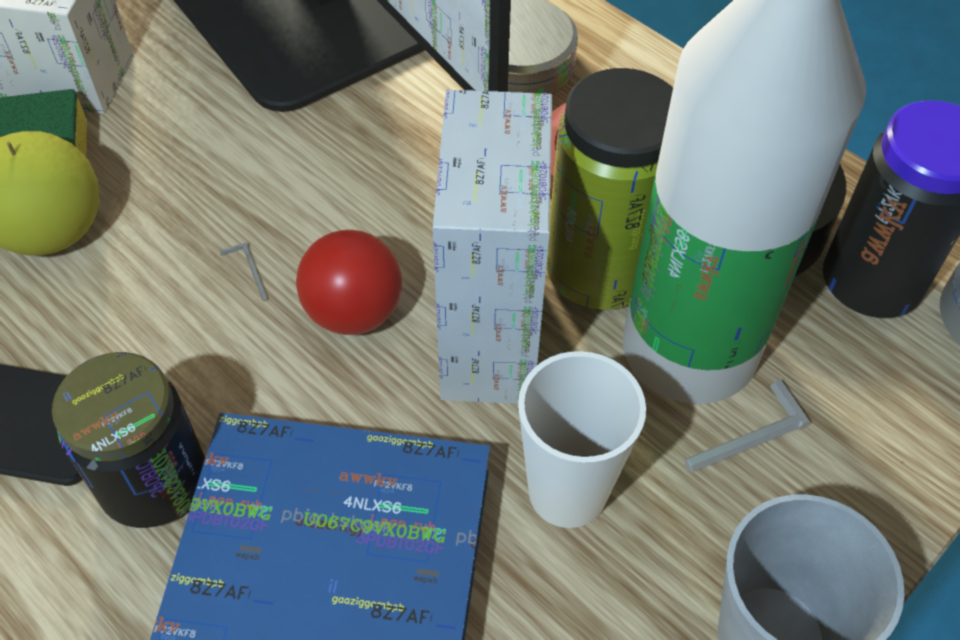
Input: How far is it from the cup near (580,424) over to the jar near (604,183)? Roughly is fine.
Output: 5 inches
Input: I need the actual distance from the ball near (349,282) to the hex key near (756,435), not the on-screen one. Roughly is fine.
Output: 10 inches
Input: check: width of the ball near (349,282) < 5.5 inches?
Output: yep
